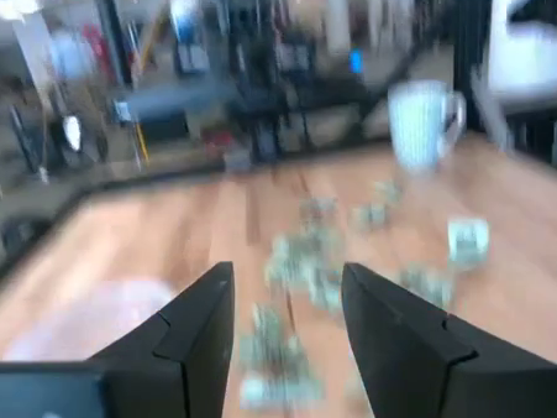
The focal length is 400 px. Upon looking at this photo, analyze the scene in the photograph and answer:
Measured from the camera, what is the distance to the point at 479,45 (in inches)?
23.84

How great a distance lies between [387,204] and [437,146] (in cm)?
13.6

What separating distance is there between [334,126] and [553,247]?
357 millimetres

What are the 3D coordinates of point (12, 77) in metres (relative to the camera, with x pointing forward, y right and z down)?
(2.850, -1.989, -0.986)

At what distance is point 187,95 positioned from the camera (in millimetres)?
543

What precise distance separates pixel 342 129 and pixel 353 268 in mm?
532

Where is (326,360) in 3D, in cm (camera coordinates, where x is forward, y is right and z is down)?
(25.6, 3.0, 9.6)

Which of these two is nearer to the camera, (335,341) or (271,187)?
(335,341)

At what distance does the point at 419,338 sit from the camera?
6.7 centimetres

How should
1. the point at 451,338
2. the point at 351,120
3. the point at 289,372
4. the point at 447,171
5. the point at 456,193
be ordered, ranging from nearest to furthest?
the point at 451,338, the point at 289,372, the point at 456,193, the point at 447,171, the point at 351,120

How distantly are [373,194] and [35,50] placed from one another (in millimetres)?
3034

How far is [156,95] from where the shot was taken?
1.820 ft

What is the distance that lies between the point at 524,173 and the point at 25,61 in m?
3.348

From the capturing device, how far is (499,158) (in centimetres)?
45.7

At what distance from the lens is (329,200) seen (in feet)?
1.412

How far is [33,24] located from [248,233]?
2.984 meters

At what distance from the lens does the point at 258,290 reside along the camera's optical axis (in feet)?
1.058

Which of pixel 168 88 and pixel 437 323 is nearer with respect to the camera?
pixel 437 323

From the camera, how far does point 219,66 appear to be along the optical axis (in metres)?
0.511

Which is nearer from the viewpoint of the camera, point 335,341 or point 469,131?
point 335,341

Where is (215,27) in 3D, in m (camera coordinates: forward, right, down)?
(0.489, -0.078, -0.224)

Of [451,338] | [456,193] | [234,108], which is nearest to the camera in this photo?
[451,338]

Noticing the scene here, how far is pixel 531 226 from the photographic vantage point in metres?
0.347
